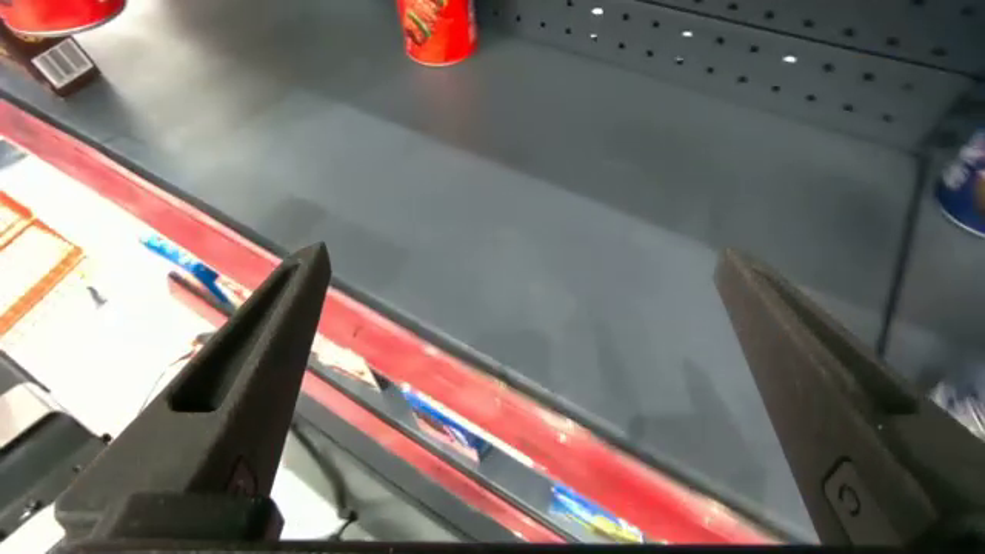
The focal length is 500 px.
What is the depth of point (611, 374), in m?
0.27
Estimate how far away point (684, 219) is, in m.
0.32
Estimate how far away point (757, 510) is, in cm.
22.7
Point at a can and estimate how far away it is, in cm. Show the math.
Position in the image: (450, 36)
Endpoints: (404, 33), (476, 33)
Size in the image = 476 - 404 = 72 px
Physical size ~ 6.2 cm
Depth = focal length * physical size / size in the image = 500 * 6.2 / 72 = 43.1 cm
